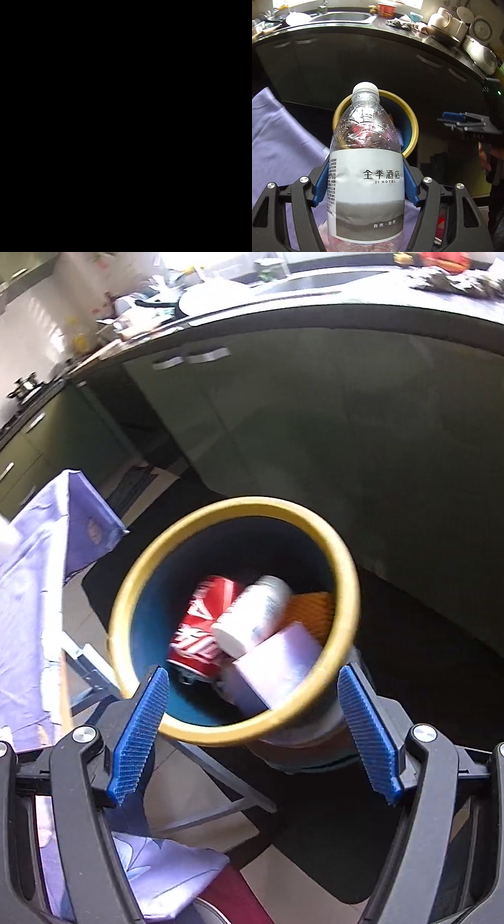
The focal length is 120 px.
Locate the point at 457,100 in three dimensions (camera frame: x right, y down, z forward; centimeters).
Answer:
(52.5, -16.1, 64.5)

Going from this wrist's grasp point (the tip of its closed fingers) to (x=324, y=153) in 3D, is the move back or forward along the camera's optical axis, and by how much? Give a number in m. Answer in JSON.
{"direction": "forward", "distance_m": 0.068}

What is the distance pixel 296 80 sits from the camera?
0.665m

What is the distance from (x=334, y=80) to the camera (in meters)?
0.655

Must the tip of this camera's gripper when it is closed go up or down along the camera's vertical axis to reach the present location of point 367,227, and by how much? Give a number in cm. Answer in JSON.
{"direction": "down", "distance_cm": 2.8}

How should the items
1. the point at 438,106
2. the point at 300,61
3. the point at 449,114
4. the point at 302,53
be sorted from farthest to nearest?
1. the point at 438,106
2. the point at 300,61
3. the point at 302,53
4. the point at 449,114

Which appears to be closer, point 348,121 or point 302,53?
point 348,121

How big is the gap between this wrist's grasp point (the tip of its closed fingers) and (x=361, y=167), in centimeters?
5.7

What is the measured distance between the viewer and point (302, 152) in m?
0.190

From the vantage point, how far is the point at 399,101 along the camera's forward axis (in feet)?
1.195

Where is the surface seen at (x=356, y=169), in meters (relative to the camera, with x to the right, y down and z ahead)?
(-0.014, 0.028, 0.073)

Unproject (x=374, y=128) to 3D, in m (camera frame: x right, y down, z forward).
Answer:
(-0.002, 0.002, 0.093)

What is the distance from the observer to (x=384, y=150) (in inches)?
3.25

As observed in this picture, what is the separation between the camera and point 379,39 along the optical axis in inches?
16.18

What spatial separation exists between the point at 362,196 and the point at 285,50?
0.803 m

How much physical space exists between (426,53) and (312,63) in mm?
606

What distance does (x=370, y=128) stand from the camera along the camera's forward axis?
0.091m

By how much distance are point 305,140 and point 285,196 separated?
0.542ft

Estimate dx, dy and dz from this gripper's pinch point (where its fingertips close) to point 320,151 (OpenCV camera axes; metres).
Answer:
(-0.091, 0.011, 0.068)

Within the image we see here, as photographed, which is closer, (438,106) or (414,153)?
(438,106)

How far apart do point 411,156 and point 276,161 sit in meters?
0.984

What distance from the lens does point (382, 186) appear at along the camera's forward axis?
7.0 centimetres

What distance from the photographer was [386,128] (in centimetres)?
9.7

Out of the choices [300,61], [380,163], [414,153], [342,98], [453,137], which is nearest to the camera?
[380,163]

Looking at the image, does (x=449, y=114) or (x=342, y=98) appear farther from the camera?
(x=342, y=98)

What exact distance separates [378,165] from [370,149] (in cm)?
1.2

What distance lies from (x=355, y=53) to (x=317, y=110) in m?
0.673
